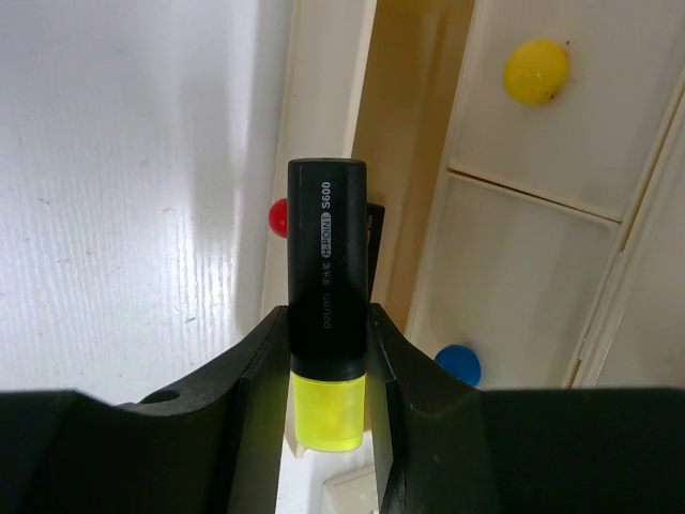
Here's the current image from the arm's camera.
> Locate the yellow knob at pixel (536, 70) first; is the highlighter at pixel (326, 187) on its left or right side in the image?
Left
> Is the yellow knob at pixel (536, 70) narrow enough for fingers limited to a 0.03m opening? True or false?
True
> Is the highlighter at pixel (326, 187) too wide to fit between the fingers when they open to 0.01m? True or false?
True
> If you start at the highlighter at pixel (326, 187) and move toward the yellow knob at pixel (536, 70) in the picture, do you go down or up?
Up
